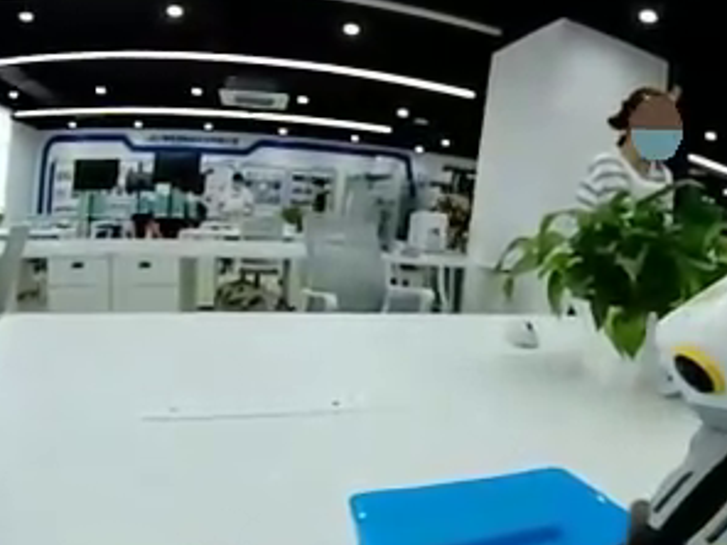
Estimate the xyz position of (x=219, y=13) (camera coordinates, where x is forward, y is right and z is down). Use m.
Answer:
(3.911, -1.352, -2.152)

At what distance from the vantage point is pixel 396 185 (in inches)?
198.52

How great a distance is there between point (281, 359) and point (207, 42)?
4501 millimetres

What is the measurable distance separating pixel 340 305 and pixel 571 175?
1692 mm

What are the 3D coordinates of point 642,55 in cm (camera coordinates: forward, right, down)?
(303.7, 183.1, -160.0)

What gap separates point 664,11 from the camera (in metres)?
2.687

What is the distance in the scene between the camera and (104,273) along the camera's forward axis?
8.032 ft

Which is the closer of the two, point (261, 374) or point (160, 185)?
point (261, 374)

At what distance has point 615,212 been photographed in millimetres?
734

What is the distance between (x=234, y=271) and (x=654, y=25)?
4.145m

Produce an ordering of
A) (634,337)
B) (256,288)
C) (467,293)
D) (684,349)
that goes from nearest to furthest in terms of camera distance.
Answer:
(684,349)
(634,337)
(467,293)
(256,288)

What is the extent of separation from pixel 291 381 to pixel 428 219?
301.7cm

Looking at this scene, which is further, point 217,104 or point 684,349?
point 217,104

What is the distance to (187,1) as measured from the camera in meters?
3.642

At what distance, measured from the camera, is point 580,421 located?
0.581 m

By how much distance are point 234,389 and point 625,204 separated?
637mm

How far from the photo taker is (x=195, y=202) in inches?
204.62

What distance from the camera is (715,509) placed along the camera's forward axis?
16.3cm

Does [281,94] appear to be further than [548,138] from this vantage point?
Yes

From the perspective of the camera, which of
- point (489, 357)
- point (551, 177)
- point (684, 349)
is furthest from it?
point (551, 177)

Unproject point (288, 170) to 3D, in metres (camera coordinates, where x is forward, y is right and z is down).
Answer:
(5.180, -0.792, -1.020)

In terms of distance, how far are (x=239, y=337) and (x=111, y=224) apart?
15.867ft

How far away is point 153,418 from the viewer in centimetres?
54.1
